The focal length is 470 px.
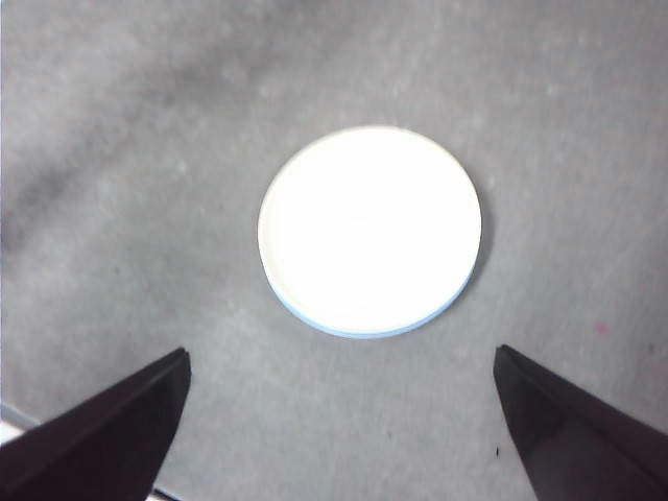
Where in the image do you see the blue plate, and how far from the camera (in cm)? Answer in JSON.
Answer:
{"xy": [344, 329], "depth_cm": 40.7}

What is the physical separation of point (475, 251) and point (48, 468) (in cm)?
38.8

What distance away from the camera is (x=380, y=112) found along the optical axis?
20.93 inches

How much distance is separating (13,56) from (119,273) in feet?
1.424

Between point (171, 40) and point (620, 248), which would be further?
point (171, 40)

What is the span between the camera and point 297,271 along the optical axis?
446 millimetres

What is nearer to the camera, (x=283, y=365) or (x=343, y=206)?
(x=283, y=365)

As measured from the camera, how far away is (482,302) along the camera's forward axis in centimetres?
41.4

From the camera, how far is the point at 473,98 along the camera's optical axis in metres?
0.521

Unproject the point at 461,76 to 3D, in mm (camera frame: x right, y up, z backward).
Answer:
(136, 196, -538)

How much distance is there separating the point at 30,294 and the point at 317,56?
1.372ft

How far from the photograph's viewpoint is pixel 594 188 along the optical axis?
45.0 cm

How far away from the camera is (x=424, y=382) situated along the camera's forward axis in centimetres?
39.0

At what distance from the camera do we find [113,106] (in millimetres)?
593

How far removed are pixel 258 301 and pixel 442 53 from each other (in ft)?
1.182

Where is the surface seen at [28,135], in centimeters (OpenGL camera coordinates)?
(-39.2, 14.3, -59.0)

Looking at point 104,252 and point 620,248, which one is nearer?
point 620,248

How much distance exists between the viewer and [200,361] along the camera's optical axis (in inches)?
16.76

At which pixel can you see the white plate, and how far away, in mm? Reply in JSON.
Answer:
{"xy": [371, 229], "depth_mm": 463}
